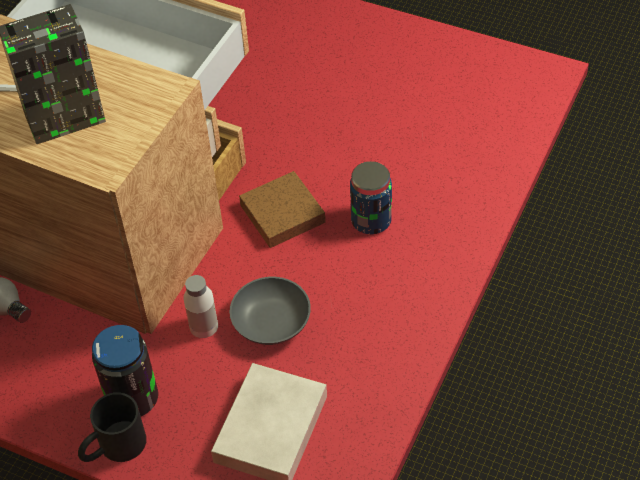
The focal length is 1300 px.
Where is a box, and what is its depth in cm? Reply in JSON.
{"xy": [269, 424], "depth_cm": 184.0}
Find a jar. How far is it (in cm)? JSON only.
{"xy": [371, 197], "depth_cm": 201.0}
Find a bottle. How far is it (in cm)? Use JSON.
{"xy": [200, 307], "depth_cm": 191.5}
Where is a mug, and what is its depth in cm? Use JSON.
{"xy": [115, 429], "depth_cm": 188.0}
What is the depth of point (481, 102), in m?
2.255
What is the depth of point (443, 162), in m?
2.174
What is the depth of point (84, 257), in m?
1.891
